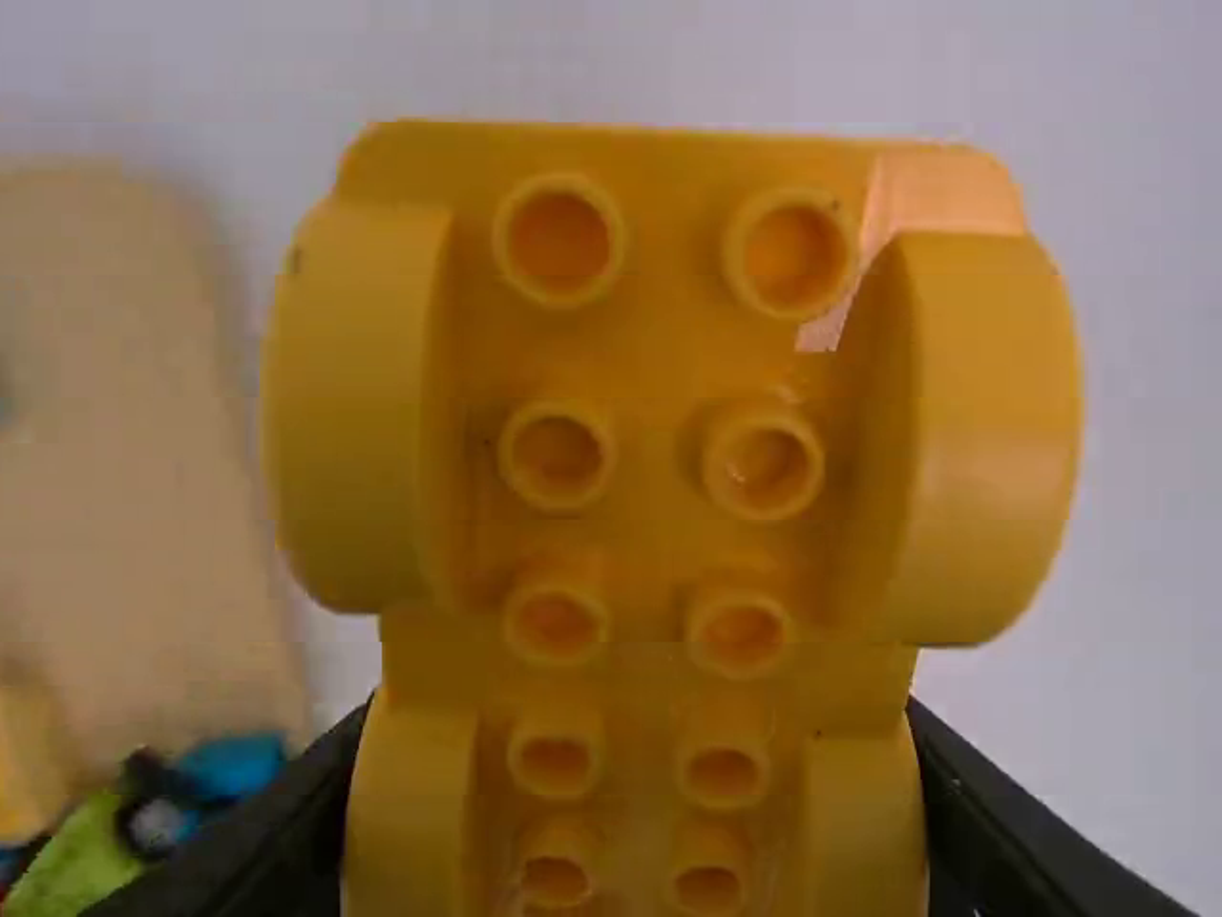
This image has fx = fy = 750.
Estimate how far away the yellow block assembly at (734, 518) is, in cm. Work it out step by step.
True size ~ 6.0 cm
Endpoints: (277, 518), (1066, 518)
Apparent size = 1066 - 277 = 789 px
Depth = focal length * true size / apparent size = 750 * 6.0 / 789 = 5.7 cm
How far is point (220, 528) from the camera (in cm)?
23.4
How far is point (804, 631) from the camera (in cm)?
6.8
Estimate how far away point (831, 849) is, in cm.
6.8
